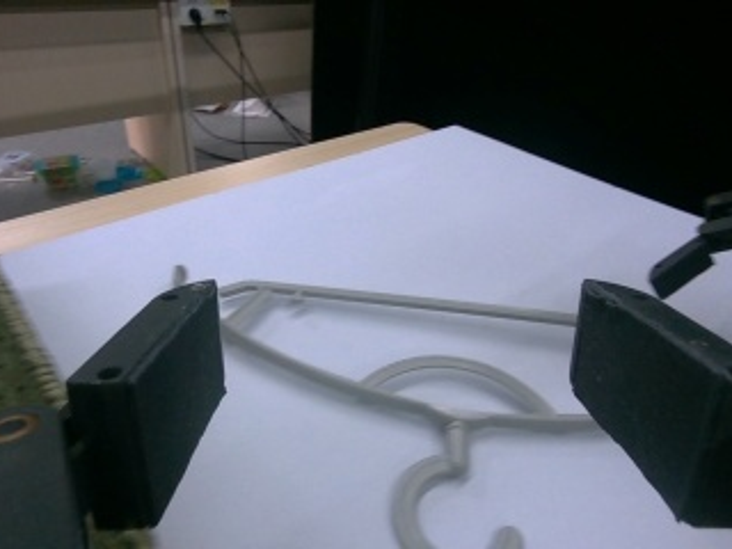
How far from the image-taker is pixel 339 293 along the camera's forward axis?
15.11 inches

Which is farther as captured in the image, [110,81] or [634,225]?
[110,81]

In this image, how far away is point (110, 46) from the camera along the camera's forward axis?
4.524 ft

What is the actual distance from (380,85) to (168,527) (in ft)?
4.351

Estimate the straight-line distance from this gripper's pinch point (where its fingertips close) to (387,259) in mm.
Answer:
321

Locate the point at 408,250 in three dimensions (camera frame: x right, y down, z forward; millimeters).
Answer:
(38, -21, 446)

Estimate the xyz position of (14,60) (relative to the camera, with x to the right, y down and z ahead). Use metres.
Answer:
(-0.915, -0.557, 1.270)

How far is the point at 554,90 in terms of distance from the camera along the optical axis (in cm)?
105.6

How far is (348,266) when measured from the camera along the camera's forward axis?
422 millimetres

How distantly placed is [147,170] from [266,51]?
62.6cm

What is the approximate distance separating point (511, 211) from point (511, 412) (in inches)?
10.46

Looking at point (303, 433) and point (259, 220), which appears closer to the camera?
point (303, 433)

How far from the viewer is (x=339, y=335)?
13.97 inches

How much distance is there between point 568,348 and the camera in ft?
1.174

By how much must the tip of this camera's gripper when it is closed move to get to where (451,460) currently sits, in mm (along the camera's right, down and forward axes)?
(39, 96, 162)

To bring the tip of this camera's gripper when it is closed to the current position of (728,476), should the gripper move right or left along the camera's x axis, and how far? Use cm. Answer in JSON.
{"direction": "right", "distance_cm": 4.3}

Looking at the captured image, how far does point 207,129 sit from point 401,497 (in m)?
2.125

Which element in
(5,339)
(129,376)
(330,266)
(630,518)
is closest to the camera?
(129,376)

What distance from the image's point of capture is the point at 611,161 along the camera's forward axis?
101.1 cm

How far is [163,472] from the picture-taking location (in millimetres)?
74

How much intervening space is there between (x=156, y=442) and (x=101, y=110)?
1.654 metres

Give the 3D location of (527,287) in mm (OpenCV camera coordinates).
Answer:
(134, 10, 414)

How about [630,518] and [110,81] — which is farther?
[110,81]

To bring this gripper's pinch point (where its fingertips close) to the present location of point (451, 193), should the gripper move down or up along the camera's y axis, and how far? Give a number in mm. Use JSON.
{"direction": "up", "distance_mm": 96}

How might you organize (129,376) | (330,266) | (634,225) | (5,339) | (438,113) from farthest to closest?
(438,113) → (634,225) → (330,266) → (5,339) → (129,376)

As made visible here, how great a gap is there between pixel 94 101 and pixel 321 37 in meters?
0.687

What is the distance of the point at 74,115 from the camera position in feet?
4.648
